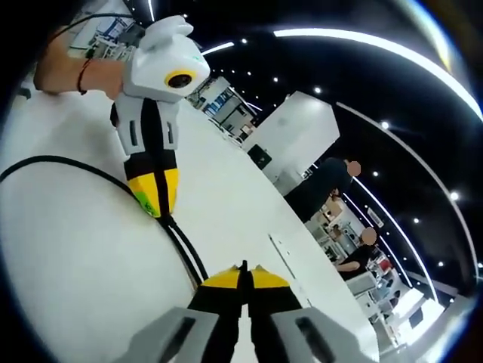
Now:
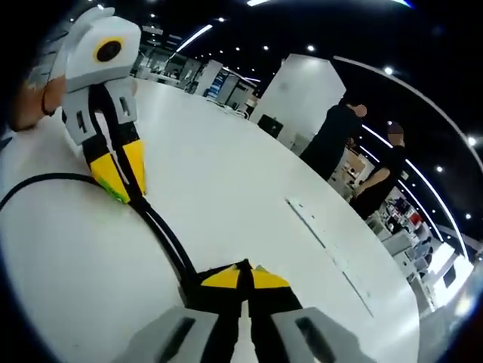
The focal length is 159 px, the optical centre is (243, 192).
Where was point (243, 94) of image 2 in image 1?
[240, 118]
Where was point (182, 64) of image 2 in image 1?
hidden
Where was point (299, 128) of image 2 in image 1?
[286, 164]
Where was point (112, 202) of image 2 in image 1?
[140, 212]
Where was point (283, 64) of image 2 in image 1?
[287, 99]
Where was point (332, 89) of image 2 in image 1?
[327, 134]
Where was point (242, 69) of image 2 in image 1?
[247, 94]
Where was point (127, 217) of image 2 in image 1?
[154, 229]
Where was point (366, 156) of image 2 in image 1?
[345, 200]
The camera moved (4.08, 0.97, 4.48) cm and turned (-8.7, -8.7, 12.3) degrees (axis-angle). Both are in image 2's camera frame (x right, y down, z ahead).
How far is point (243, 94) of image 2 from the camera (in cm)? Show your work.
Match in image 1: (240, 118)
Lens distortion: too large to triangulate
Depth ≈ 509.4 cm
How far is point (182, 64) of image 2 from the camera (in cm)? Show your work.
Match in image 1: hidden, so can't triangulate
Depth ≈ 403.3 cm
